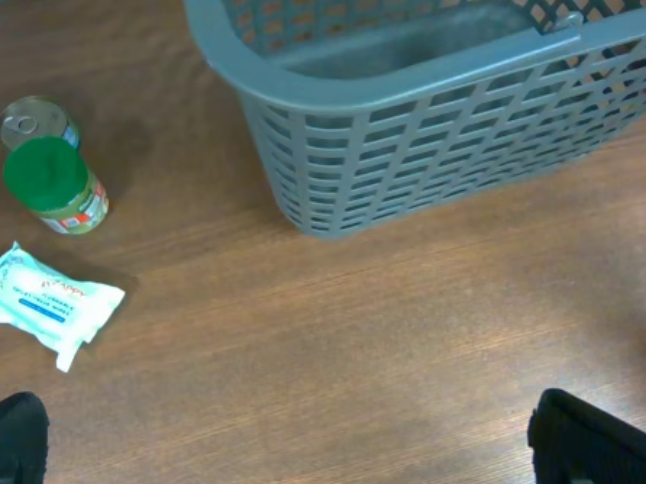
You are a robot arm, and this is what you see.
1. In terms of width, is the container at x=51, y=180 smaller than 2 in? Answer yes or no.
no
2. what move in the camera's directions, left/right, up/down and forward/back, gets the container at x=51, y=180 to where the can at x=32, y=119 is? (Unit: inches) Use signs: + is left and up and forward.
(2.5, 3.0, 3.1)
